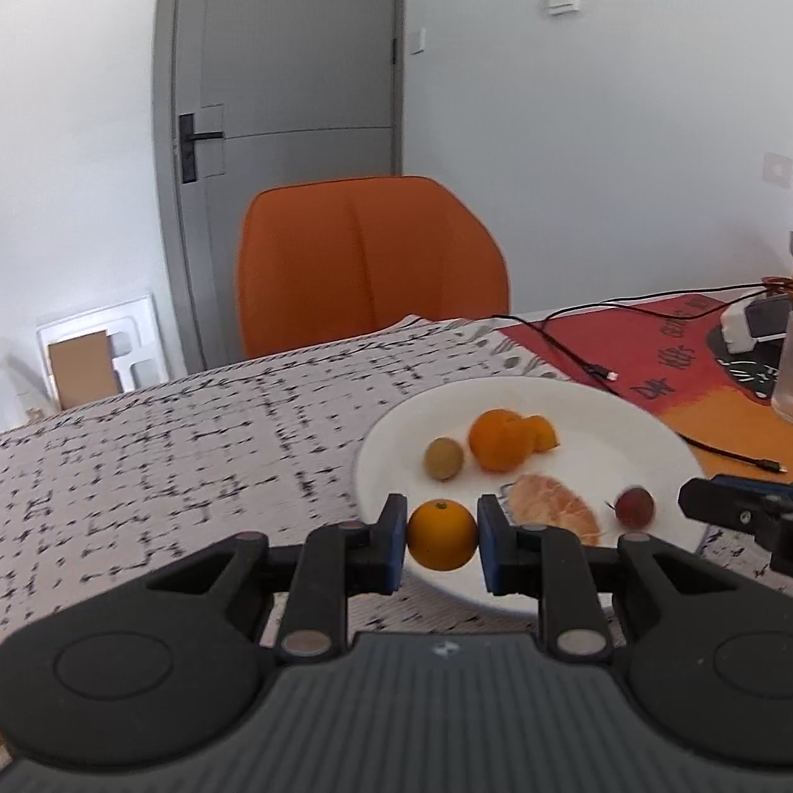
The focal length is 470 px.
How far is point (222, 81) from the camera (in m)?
1.152
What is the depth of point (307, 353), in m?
0.466
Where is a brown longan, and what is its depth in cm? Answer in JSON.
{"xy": [444, 457], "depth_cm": 29.0}
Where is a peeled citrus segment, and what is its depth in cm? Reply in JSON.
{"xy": [554, 510], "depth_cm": 25.0}
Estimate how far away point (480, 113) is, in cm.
116.6
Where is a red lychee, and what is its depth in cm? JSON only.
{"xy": [634, 507], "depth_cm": 24.4}
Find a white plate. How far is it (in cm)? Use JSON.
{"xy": [639, 434], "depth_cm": 30.2}
